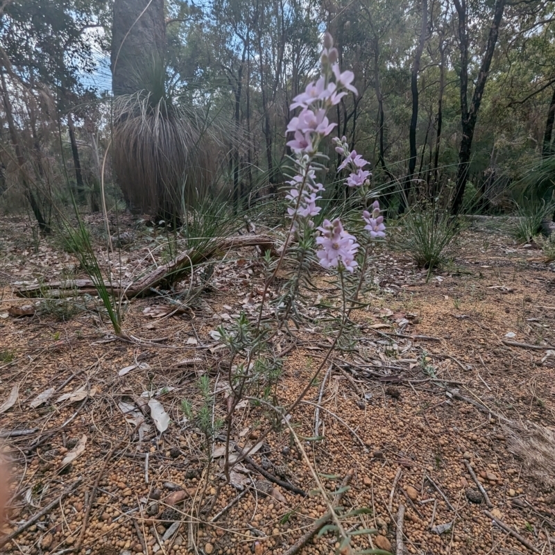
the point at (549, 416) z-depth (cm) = 51.2
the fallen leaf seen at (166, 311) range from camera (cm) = 77.4
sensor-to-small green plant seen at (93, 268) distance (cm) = 66.2
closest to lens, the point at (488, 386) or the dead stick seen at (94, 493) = dead stick seen at (94, 493)
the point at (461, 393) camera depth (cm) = 55.7
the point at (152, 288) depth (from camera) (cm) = 81.8
